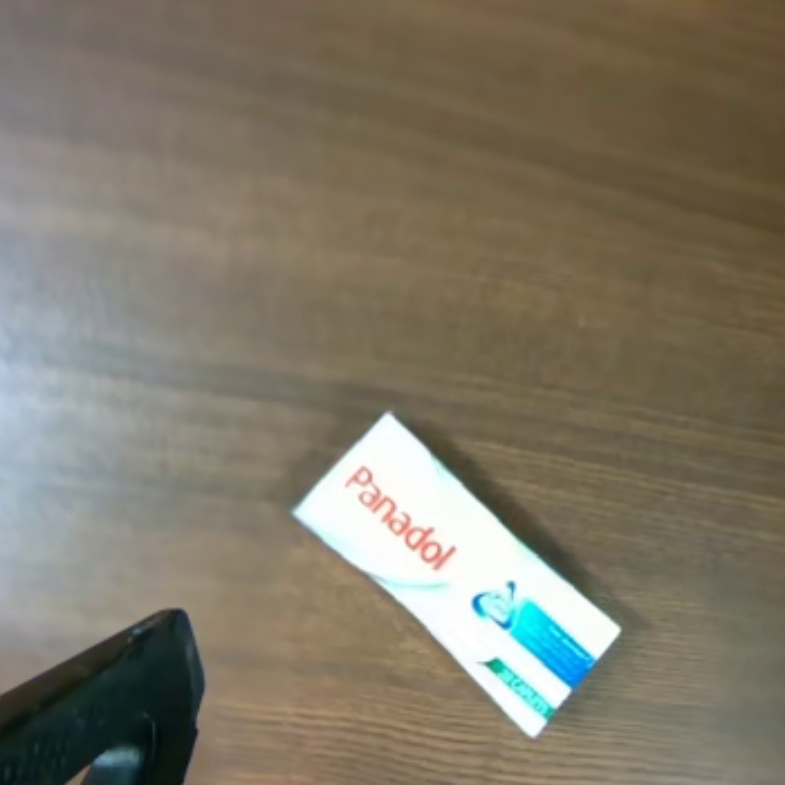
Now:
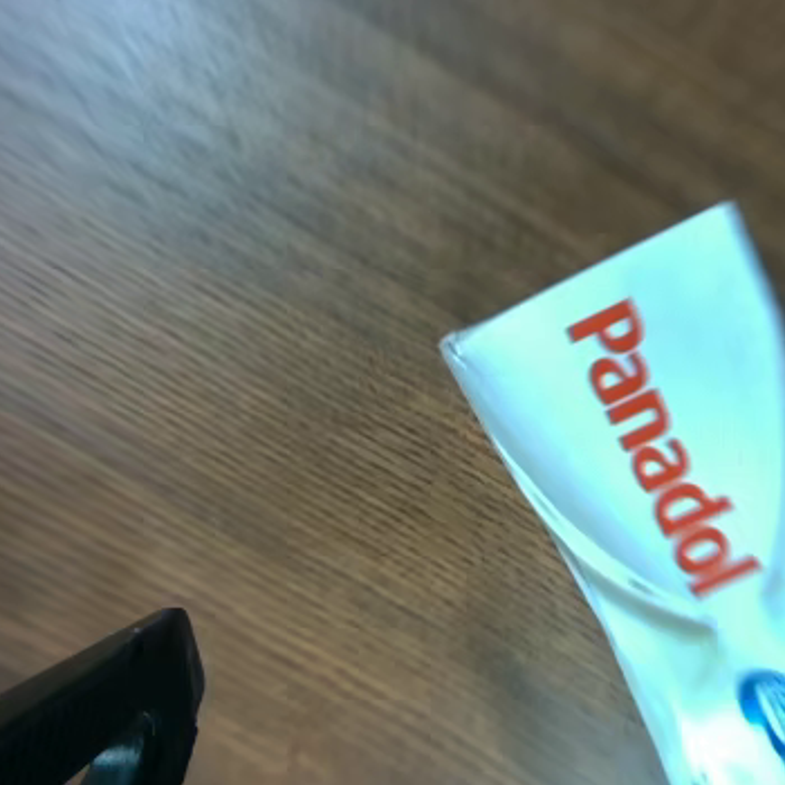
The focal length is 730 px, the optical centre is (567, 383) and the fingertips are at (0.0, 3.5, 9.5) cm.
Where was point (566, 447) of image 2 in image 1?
[357, 531]
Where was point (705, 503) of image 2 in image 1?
[424, 532]
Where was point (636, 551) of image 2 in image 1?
[402, 563]
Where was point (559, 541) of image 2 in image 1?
[370, 575]
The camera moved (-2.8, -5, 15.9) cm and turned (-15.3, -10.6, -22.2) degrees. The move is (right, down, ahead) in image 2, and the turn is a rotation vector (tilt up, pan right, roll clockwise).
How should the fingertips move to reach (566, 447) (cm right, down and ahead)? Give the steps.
Match in image 1: (357, 531)
Lens distortion: small
With the camera's turn undone = (357, 531) rotated by (15.3, 10.6, 22.2) degrees = (494, 276)
Parallax in y = 276 - 447 = -171 px
Pixels from centre = 276 - 383 = -107 px
Depth = (focal length · move down - pixels from centre · move ahead) / parallax = (730 · (-5) - (-107) · 15.9) / (-171) = (-3650 - (-1701.3)) / (-171) = -1948.7 / (-171) = 11.4 cm
Right of the camera = (x - centre x) · depth / focal length = (566 - 567) · 11.4 / 730 = 0.0 cm
Down from the camera = (y - centre y) · depth / focal length = (447 - 383) · 11.4 / 730 = 1.0 cm
From the fingertips = (right, down, depth) - fingertips = (0.0, 1.0, 11.4) - (0.0, 3.5, 9.5) = (0.0, -2.5, 1.9) cm
Between the fingers? no
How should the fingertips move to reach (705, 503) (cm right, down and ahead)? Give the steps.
Match in image 1: (424, 532)
Lens distortion: small
With the camera's turn undone = (424, 532) rotated by (15.3, 10.6, 22.2) degrees = (552, 301)
Parallax in y = 301 - 503 = -202 px
Pixels from centre = 301 - 383 = -82 px
Depth = (focal length · move down - pixels from centre · move ahead) / parallax = (730 · (-5) - (-82) · 15.9) / (-202) = (-3650 - (-1303.8)) / (-202) = -2346.2 / (-202) = 11.6 cm
Right of the camera = (x - centre x) · depth / focal length = (705 - 567) · 11.6 / 730 = 2.2 cm
Down from the camera = (y - centre y) · depth / focal length = (503 - 383) · 11.6 / 730 = 1.9 cm
From the fingertips = (right, down, depth) - fingertips = (2.2, 1.9, 11.6) - (0.0, 3.5, 9.5) = (2.2, -1.6, 2.1) cm
Between the fingers? no
